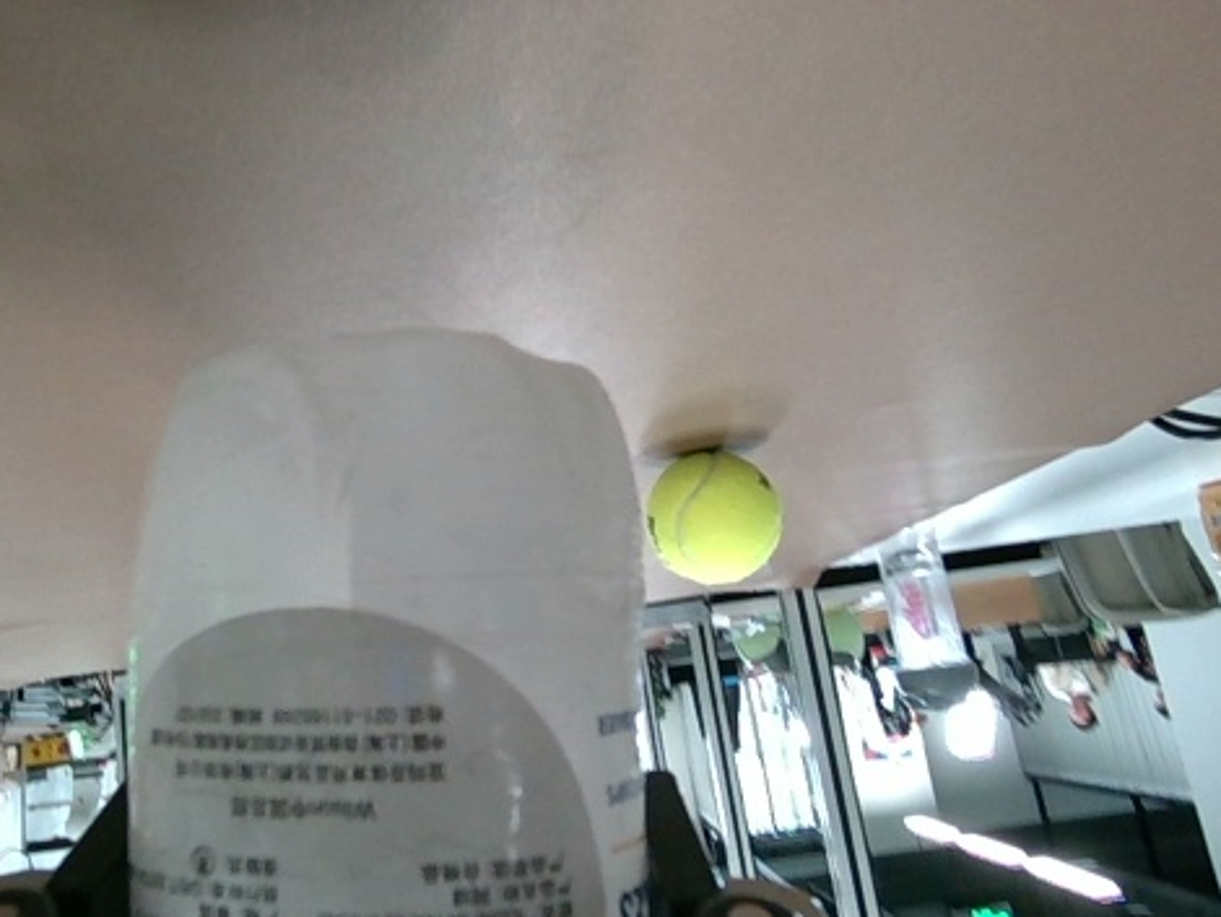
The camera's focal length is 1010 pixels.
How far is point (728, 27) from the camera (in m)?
0.183
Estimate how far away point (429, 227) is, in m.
0.243
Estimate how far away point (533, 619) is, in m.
0.118
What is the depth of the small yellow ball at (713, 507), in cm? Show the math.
True size ≈ 6.9 cm
Endpoints: (705, 450), (724, 584)
Size in the image = √((724 − 705)² + (584 − 450)²) = 135 px
Distance = focal length × true size ÷ size in the image = 1010 × 6.9 ÷ 135 = 51.6 cm
